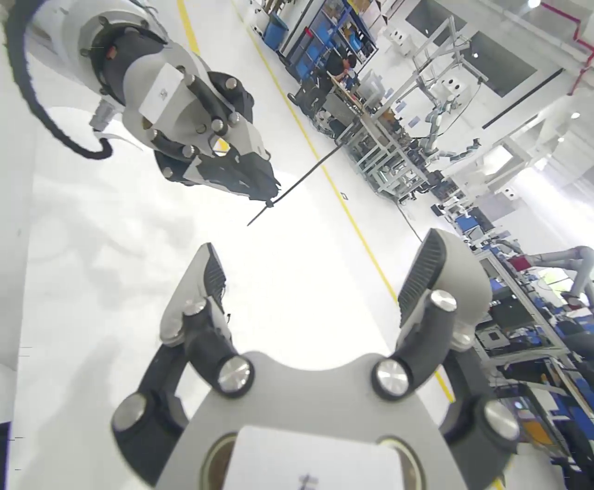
Can you tell how far pixel (274, 39) is from the camera?
13.8ft.
Work out how far pixel (351, 195) is from the camera's viewpoint.
10.2ft.
At what distance from the camera does pixel (507, 347) appear?
8.7ft.
Pixel (456, 53) closer than pixel (386, 426)? Write 1 for yes and 0 for no.
0
Tell me the distance between the camera and pixel (306, 68).
14.1ft.
What is the depth value of pixel (553, 36)?
12.3ft.
Work out how far pixel (351, 195) is from pixel (507, 347).
9.3ft.
what is distance between pixel (274, 39) and pixel (456, 53)
11.4ft.
